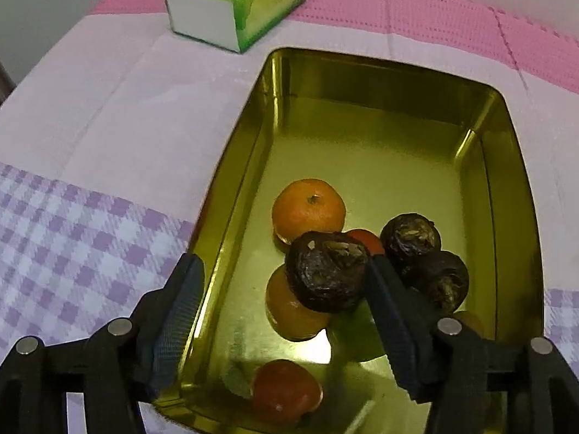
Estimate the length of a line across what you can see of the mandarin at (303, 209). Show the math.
Physical size ≈ 4.0 cm
Edge pixels: (271, 219), (342, 199)
Size in the image = √((342 - 271)² + (219 - 199)²) = 74 px
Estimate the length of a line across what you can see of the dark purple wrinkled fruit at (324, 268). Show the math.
Physical size ≈ 3.5 cm
Edge pixels: (317, 312), (331, 232)
Size in the image = √((331 - 317)² + (312 - 232)²) = 81 px
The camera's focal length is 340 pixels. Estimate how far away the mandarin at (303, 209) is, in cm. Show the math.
Depth = focal length × physical size / size in the image = 340 × 4.0 / 74 = 18.4 cm
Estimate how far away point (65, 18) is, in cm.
57.4
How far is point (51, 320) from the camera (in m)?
0.165
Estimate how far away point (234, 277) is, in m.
0.187
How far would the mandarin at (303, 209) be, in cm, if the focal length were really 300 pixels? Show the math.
Depth = focal length × physical size / size in the image = 300 × 4.0 / 74 = 16.2 cm
